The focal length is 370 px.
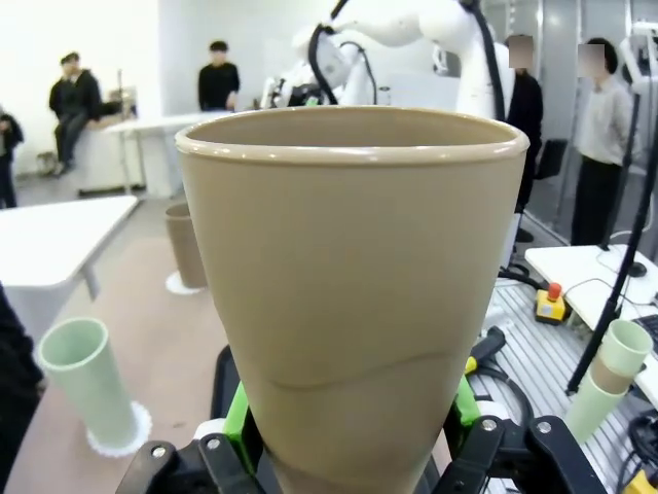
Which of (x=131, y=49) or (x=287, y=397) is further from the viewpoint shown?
(x=131, y=49)

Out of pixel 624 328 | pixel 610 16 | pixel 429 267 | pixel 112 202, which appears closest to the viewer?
pixel 429 267

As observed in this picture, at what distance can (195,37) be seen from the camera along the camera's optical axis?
3.668 m

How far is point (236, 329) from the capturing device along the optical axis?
0.261ft

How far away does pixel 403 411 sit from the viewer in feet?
0.278

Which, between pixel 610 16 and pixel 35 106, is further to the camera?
pixel 35 106

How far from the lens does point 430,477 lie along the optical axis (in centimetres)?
37.1

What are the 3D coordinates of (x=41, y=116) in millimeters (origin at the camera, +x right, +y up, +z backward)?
(-3421, 1606, -3276)

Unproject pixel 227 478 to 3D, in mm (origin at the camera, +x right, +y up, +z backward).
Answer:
(-28, -61, -86)

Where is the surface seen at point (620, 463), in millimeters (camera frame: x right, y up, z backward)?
(551, -401, -466)

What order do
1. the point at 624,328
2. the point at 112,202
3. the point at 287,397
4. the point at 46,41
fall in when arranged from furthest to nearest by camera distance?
the point at 46,41 > the point at 112,202 > the point at 624,328 > the point at 287,397

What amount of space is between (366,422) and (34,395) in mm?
793

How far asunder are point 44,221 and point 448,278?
1331 millimetres

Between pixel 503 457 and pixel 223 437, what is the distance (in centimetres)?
8.0

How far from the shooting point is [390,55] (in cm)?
401.3

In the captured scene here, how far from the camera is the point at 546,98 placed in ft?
9.283

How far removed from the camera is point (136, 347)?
0.546 m

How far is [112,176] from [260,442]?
3.817 m

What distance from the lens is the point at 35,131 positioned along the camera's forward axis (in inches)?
131.60

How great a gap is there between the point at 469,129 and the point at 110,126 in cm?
371.2

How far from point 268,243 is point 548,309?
3.210ft

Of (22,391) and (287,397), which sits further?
(22,391)

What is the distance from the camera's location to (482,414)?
100 mm
